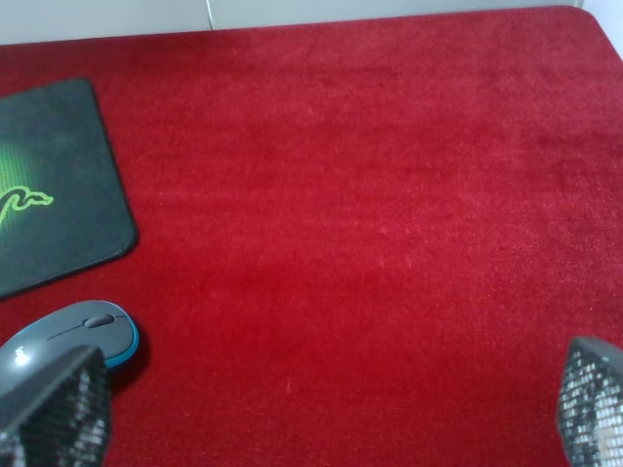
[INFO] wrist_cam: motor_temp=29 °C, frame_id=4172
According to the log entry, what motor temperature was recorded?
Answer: 29 °C
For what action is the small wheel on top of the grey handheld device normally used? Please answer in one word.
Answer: Scrolling
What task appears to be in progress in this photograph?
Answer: An open gripper is held above a red surface, possibly in order to pick up the computer mouse.
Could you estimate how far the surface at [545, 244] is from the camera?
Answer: The surface at [545, 244] has a depth from the camera of 17.8 in.
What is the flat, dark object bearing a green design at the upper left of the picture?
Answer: It is a mouse pad.
